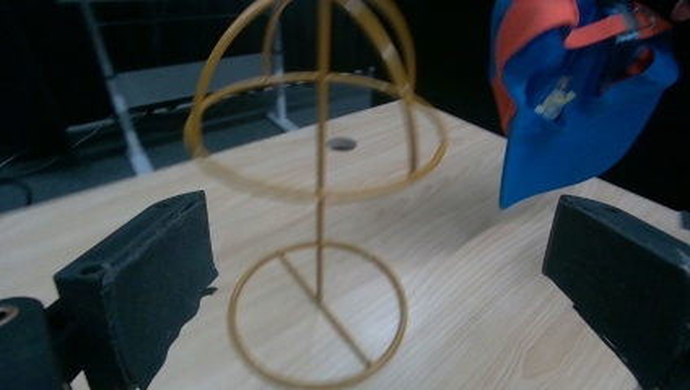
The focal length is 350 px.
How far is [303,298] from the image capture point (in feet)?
1.079

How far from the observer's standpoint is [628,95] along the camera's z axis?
12.03 inches

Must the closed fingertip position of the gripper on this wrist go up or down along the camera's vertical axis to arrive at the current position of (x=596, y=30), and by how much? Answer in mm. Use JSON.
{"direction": "up", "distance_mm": 133}

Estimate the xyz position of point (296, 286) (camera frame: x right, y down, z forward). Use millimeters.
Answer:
(-45, 89, 339)

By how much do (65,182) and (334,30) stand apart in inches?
69.42

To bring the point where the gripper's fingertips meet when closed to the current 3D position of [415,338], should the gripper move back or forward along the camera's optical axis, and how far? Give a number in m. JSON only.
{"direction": "forward", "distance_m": 0.187}

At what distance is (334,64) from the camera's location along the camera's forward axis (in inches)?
98.61

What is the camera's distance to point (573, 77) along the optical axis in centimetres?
30.5

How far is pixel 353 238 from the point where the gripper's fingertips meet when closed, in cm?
29.0

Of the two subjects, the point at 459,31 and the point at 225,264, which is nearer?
the point at 225,264

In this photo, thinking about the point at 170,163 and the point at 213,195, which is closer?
the point at 213,195

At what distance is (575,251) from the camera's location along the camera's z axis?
84mm

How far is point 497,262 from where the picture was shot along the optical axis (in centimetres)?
37.6

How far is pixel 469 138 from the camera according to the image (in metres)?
0.609

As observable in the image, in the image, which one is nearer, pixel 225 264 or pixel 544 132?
pixel 544 132

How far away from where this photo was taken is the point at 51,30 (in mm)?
1437

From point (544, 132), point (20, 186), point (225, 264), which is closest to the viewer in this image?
point (544, 132)

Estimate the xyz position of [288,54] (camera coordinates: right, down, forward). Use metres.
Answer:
(-0.348, -0.895, 2.241)

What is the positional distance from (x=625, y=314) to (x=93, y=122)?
2.173m

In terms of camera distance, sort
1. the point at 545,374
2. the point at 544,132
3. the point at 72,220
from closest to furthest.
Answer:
the point at 545,374
the point at 544,132
the point at 72,220

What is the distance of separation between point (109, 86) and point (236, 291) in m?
1.472

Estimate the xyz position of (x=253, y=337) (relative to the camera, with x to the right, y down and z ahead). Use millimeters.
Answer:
(-76, 120, 294)

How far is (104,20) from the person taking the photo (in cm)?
142.1

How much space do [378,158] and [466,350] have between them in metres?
0.319

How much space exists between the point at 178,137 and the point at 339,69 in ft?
4.093

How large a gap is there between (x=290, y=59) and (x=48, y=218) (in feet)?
6.797

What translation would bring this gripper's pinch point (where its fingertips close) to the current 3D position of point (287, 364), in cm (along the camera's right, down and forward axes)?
(-5.5, 12.8, 16.4)
